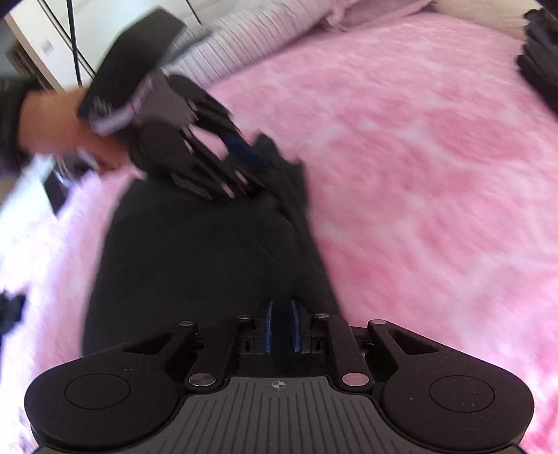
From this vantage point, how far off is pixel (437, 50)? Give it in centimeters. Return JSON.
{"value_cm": 32.2}
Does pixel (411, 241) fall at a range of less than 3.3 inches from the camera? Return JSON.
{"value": false}
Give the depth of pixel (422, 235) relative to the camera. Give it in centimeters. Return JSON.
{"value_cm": 17.7}
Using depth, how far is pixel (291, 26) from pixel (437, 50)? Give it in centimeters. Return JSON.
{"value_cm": 33.8}
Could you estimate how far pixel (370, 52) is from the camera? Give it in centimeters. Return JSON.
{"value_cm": 38.1}
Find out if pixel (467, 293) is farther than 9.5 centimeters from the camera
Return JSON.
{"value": true}
